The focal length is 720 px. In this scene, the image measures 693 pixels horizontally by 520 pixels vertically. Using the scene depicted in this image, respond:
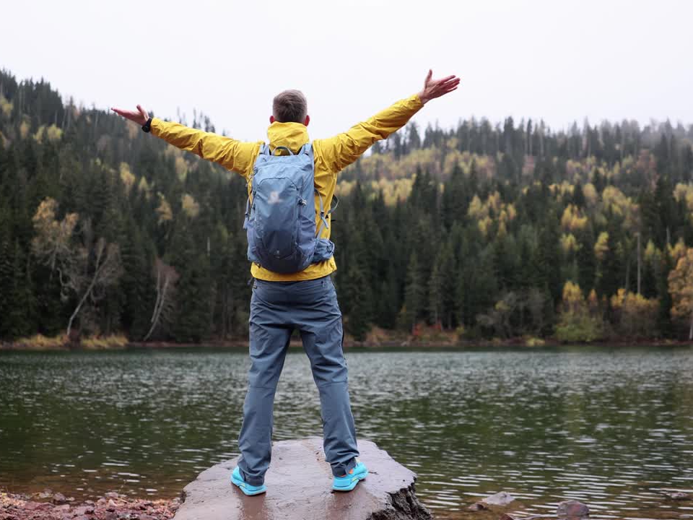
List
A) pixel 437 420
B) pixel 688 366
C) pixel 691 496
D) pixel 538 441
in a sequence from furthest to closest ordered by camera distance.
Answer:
1. pixel 688 366
2. pixel 437 420
3. pixel 538 441
4. pixel 691 496

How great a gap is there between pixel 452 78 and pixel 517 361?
6108cm

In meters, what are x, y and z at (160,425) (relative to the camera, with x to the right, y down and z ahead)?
(-6.02, 5.34, 23.36)

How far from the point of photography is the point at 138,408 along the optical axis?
28.0 meters

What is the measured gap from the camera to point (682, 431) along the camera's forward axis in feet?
71.9

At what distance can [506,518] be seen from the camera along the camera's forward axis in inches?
444

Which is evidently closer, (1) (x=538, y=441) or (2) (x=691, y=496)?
(2) (x=691, y=496)

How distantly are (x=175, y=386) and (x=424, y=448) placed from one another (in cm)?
2234

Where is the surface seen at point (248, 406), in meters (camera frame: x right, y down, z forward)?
(-0.89, 1.34, 6.61)

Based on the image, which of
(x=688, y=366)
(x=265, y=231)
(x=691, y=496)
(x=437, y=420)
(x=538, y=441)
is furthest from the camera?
(x=688, y=366)

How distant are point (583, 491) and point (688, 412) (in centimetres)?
1518

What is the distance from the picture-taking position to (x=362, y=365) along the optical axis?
59.2 meters

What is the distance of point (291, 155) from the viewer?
6.29 metres

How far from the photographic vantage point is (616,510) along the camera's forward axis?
1235 cm

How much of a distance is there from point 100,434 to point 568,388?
82.6 feet

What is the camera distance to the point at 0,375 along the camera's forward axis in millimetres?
42486

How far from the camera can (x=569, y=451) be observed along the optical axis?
61.0 feet

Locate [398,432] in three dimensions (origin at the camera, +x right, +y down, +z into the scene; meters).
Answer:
(1.59, 5.25, 22.02)

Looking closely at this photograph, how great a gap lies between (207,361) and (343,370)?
59.9 meters

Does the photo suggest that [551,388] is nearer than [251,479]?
No

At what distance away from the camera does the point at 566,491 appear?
45.5ft

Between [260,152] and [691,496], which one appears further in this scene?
[691,496]

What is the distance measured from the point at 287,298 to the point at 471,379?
130 feet
